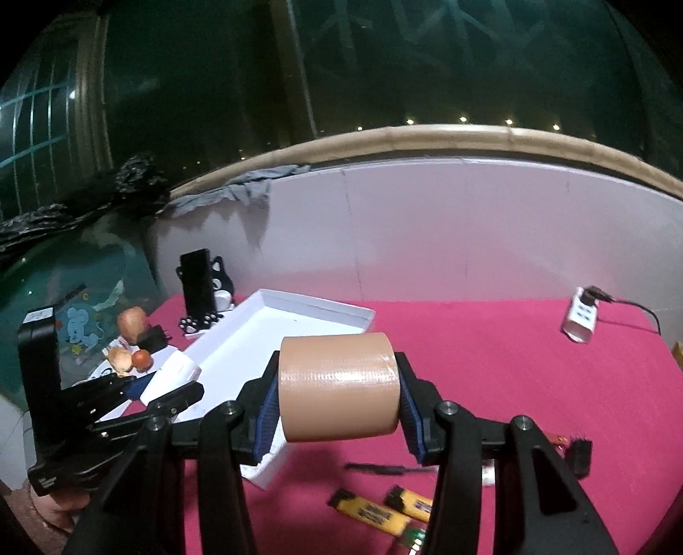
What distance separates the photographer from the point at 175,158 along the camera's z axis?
0.565 meters

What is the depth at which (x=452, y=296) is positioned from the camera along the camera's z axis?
1.466ft

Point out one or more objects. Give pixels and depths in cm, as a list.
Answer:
- red worktop (491, 342): 34.5 cm

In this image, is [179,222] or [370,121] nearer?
[370,121]

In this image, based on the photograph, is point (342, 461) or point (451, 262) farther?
point (451, 262)

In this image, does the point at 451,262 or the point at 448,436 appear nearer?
the point at 448,436

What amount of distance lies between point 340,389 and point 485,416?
257 mm

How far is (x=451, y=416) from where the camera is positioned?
69 millimetres

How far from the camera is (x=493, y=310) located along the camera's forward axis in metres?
0.403

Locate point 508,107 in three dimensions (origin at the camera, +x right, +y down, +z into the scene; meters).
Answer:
(0.380, -0.406, 0.388)

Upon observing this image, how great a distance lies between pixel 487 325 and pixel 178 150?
840mm

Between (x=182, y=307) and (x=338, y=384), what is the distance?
0.642 meters

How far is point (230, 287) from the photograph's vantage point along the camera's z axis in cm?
53.6

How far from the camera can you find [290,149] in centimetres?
42.6

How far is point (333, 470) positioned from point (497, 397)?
0.710 feet

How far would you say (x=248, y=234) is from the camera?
1.650ft

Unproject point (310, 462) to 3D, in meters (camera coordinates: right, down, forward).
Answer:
(-0.031, 0.194, 0.247)

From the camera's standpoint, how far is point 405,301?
1.575 ft
